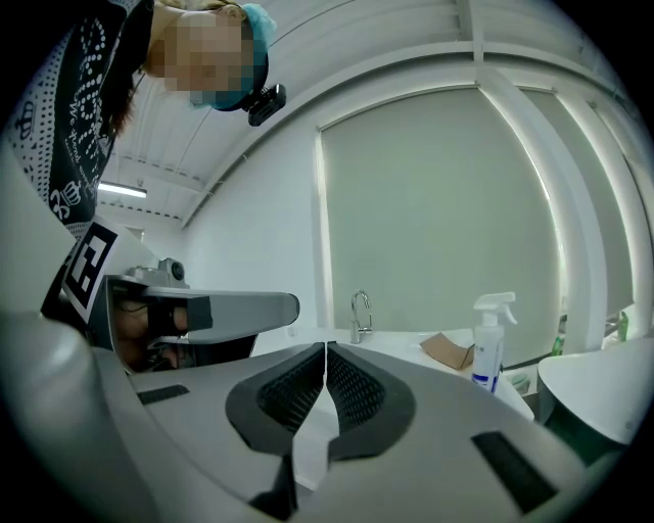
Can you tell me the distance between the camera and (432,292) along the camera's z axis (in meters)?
0.72

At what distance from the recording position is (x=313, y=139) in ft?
3.55

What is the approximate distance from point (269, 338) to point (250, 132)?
2111 mm

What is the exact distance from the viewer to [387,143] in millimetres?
885

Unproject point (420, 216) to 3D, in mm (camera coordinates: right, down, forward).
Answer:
(535, -291, 775)

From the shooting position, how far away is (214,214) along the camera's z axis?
192.5cm

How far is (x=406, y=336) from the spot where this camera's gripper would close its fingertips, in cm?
66.3

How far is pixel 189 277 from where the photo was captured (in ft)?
7.83

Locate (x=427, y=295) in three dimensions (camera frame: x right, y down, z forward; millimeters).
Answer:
(544, 159, 735)

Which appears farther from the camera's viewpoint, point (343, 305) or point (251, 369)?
point (343, 305)

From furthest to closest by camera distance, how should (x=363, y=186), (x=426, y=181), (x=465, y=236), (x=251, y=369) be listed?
1. (x=363, y=186)
2. (x=426, y=181)
3. (x=465, y=236)
4. (x=251, y=369)

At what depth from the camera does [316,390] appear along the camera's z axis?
0.289 feet

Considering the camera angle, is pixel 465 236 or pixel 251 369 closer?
pixel 251 369

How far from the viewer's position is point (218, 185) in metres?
2.01

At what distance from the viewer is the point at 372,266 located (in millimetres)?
905

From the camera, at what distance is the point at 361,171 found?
98.0 centimetres

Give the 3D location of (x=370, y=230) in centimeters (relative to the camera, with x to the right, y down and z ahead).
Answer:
(27.0, -22.8, 92.5)

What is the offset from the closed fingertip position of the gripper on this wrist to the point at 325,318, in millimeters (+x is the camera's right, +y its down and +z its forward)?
(-7, 281, 847)

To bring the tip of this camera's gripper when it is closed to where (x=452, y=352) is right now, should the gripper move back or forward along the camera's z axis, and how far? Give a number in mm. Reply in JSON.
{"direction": "forward", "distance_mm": 298}

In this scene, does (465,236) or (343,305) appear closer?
(465,236)

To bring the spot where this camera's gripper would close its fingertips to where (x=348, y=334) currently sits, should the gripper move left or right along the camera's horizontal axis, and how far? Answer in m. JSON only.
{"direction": "right", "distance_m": 0.118}

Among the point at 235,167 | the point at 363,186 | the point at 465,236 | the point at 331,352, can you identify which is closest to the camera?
the point at 331,352

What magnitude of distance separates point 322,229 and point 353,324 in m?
0.67

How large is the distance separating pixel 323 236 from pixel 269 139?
145.2 centimetres

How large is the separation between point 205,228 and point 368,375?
2.91 meters

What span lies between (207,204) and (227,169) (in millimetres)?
892

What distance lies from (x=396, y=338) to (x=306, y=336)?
483mm
